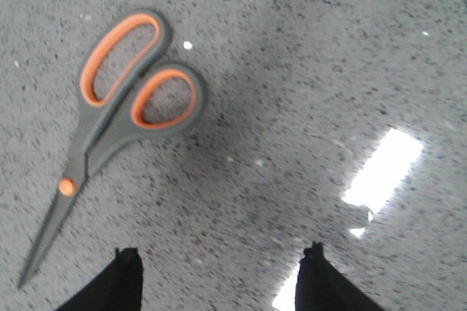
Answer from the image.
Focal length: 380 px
how far to strafe and how far to raise or lower to aim at the scissors at [111, 122]
Use cm.
Left 6.6 cm, up 1.6 cm
How far does the arm still need to advance before the fingertips are even with the scissors at [111, 122]? Use cm.
~13.6 cm
